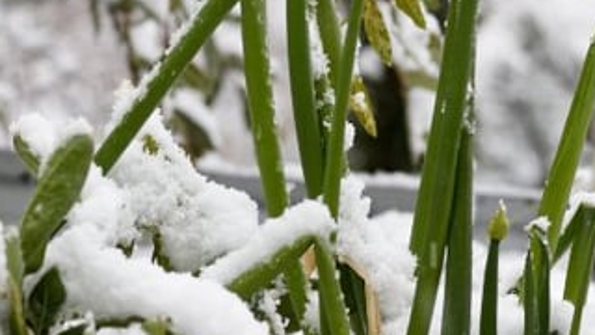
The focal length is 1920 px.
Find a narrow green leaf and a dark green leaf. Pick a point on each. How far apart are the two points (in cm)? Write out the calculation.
Narrow green leaf: at (304, 13), depth ~ 89.0 cm
Dark green leaf: at (54, 198), depth ~ 83.2 cm
Offset in the image plane ~ 13.6 cm
Depth offset = 89.0 - 83.2 = 5.8 cm
Distance = sqrt(offset in the image plane**2 + depth offset**2) = sqrt(13.6**2 + 5.8**2) = 14.8 cm
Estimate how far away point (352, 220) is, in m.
0.969
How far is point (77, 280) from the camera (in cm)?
84.3
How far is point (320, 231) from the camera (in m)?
0.865
